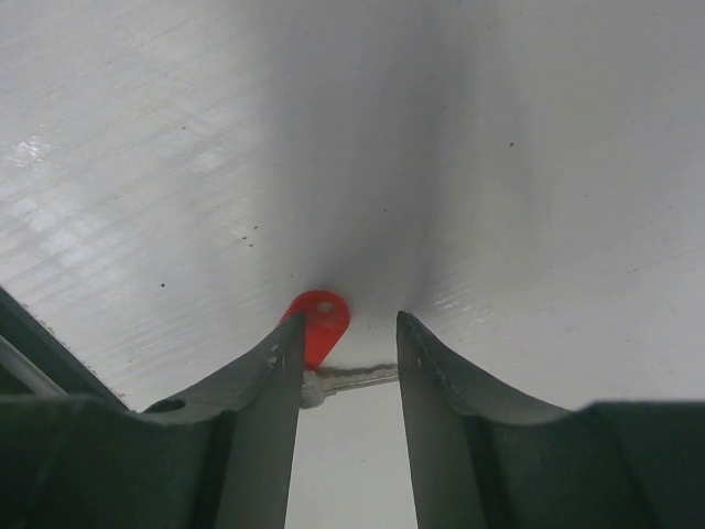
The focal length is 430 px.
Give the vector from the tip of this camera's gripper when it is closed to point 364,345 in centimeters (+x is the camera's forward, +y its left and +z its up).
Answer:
(1.0, -0.5, -1.0)

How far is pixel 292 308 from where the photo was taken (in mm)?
146

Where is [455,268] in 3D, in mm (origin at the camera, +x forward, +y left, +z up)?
(144, -34, 1)

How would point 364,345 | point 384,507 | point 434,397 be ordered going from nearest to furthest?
point 434,397 → point 364,345 → point 384,507

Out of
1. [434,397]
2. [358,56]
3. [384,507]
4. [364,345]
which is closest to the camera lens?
[434,397]

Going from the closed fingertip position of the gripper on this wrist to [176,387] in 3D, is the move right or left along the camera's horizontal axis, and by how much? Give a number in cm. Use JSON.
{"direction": "left", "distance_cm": 6.8}

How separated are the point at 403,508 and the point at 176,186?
19.0 cm

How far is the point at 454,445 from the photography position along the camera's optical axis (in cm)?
6.5

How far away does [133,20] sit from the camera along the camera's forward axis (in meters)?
0.103

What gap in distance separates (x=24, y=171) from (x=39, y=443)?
0.395ft

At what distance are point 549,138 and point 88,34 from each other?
0.408 ft

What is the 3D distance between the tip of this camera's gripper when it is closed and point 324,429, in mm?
62

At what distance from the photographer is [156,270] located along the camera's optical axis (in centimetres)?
13.9

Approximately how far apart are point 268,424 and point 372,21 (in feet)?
0.318

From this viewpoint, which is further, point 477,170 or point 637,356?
point 637,356

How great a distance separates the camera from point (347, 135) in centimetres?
12.0

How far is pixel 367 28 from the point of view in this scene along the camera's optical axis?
4.19 inches

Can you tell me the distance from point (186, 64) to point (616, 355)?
0.182m

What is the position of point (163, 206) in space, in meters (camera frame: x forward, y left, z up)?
(0.128, 0.057, 0.019)

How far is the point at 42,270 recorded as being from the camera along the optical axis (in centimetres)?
13.7

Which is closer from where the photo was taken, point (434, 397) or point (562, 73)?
point (434, 397)

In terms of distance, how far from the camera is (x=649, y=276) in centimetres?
15.1

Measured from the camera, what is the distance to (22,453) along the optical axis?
0.102 ft

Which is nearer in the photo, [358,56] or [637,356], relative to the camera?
[358,56]

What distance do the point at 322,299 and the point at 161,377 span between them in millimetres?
73

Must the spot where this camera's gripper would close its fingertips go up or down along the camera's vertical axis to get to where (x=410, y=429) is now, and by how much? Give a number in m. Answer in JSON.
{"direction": "down", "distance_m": 0.025}

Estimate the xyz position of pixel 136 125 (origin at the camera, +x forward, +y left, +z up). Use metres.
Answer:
(0.116, 0.059, 0.039)
